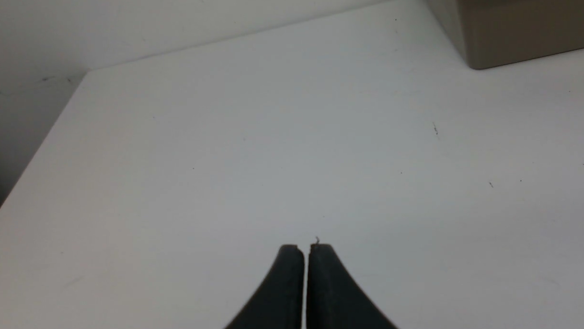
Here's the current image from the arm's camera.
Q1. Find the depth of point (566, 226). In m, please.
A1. Somewhere near 0.259 m.

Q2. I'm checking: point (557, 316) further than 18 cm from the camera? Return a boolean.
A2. true

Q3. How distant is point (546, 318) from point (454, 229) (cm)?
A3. They're about 7.1 cm apart.

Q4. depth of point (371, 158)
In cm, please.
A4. 33.9 cm.

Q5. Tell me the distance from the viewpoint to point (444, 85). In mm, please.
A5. I'd say 387 mm.

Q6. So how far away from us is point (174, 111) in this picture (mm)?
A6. Roughly 459 mm from the viewpoint.

